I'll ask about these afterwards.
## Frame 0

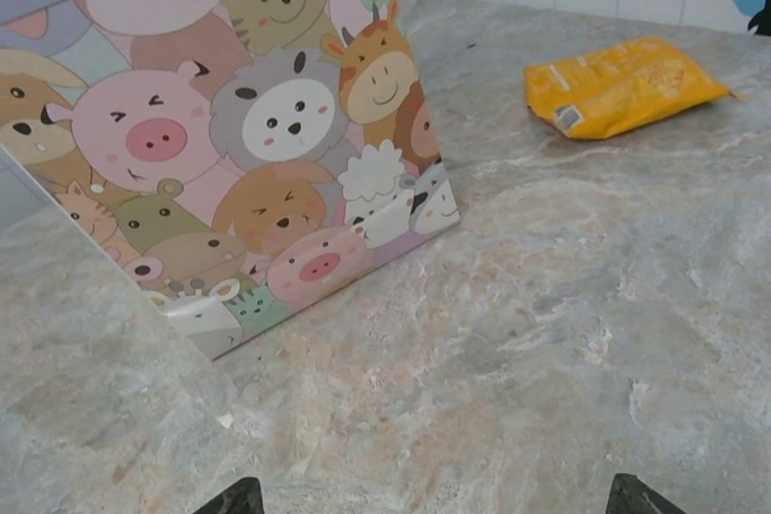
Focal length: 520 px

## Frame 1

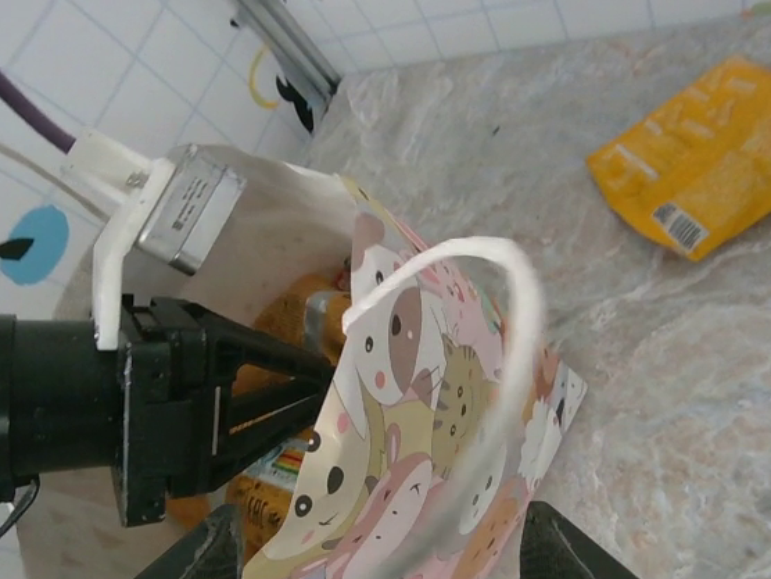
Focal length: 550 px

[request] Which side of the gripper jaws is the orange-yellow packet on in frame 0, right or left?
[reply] right
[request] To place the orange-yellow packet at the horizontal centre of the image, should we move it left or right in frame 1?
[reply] left
